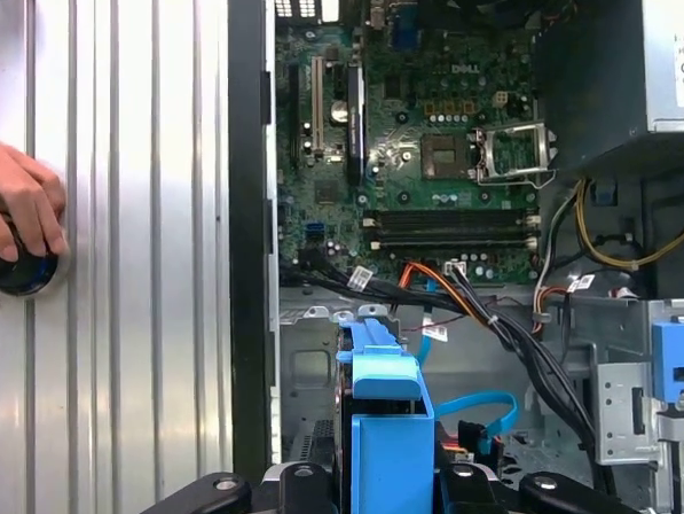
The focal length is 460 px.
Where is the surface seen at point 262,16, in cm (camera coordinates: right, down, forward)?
(-4.6, -14.1, 26.8)

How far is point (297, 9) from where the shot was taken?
0.403 metres

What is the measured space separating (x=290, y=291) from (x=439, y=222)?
0.150 metres

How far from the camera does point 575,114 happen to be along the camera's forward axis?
0.367 m

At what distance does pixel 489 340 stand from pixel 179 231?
1.033ft

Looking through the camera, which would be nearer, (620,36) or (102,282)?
(620,36)

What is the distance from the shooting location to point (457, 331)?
1.421 ft

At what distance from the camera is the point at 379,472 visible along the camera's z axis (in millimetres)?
107

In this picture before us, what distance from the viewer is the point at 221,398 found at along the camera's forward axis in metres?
0.427

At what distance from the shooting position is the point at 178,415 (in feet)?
1.391

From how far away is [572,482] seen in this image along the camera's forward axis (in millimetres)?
107

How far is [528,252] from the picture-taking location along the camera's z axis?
42.0 cm

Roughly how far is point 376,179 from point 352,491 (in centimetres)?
33.9

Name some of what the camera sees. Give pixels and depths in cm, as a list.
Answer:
- bench (131,274): 43.1 cm
- motherboard (429,160): 42.1 cm

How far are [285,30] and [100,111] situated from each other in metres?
0.195

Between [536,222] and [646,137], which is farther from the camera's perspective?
[536,222]

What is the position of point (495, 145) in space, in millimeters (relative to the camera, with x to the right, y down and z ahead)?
(143, -104, 423)
